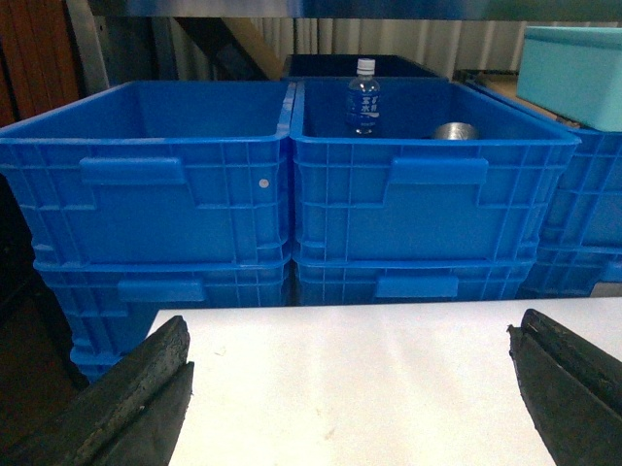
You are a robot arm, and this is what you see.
What's the range from the camera to the spot at pixel (606, 361)? A rough figure will do. Reply in plain English.
The spot at pixel (606, 361) lies at roughly 82 mm from the camera.
Camera distance of the spot at pixel (223, 165)? A rough figure will do. Reply in plain English.
The camera sees the spot at pixel (223, 165) at a depth of 405 mm.
What distance is there between the spot at pixel (223, 165) and the dark blue crates @ (335, 194)? A rough figure will do. Reply in plain English.
The straight-line distance between the spot at pixel (223, 165) and the dark blue crates @ (335, 194) is 125 mm.
